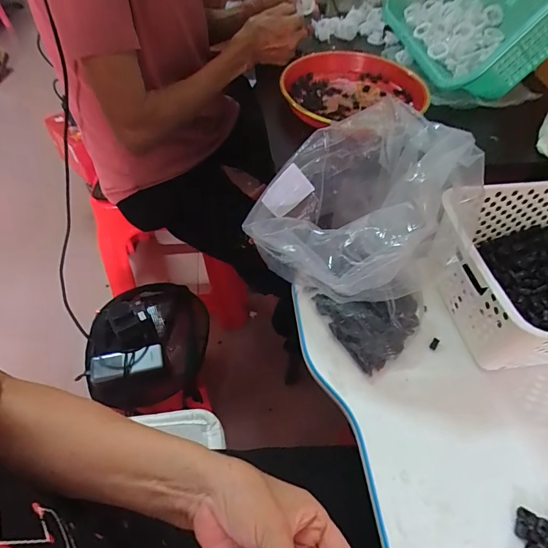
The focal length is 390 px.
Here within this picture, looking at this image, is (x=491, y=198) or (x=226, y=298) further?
(x=226, y=298)

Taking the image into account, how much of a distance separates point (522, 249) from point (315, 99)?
399 millimetres

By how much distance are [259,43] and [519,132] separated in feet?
1.685

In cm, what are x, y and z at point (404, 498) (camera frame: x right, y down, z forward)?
(12.2, 21.0, 36.2)

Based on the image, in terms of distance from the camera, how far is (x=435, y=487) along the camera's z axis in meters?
0.372

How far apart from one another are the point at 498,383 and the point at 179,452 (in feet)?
1.192

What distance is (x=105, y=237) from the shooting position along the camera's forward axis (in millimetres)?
916

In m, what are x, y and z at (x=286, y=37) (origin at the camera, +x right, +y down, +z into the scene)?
(0.023, -0.445, 0.727)

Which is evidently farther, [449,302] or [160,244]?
[160,244]

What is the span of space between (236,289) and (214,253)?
18.06 inches

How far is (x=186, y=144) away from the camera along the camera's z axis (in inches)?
28.71

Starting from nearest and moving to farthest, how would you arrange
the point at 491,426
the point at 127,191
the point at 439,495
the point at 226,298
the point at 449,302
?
1. the point at 439,495
2. the point at 491,426
3. the point at 449,302
4. the point at 127,191
5. the point at 226,298

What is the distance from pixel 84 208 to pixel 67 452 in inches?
56.78

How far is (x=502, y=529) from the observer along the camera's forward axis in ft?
1.160

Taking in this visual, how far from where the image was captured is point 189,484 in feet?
0.934

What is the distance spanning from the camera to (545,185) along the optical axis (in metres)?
0.514

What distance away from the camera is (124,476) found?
11.74 inches

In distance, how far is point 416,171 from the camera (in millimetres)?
369

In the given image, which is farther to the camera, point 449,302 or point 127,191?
point 127,191

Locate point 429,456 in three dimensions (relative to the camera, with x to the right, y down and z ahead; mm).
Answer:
(157, 184, 389)

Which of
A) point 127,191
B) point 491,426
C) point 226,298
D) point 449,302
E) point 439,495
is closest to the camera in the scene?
point 439,495

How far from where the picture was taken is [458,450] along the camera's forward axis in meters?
0.396

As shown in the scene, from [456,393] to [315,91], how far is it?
0.518 m
